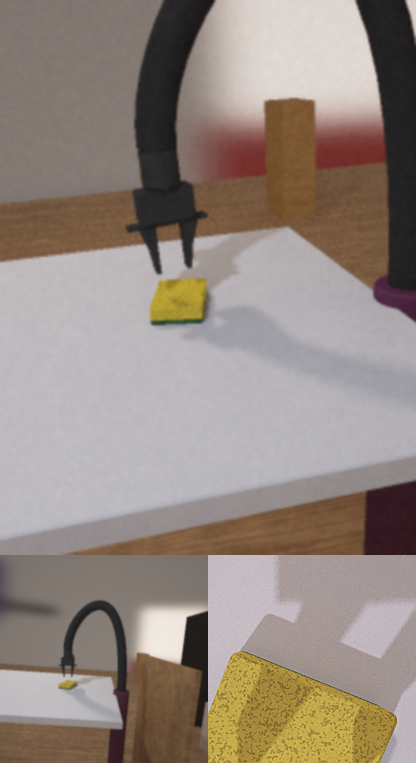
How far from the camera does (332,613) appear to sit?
0.163m

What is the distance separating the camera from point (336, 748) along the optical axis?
0.141 meters

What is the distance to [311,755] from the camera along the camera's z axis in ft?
0.458

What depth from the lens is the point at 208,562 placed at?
15.7cm

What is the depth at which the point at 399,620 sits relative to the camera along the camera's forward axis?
167mm
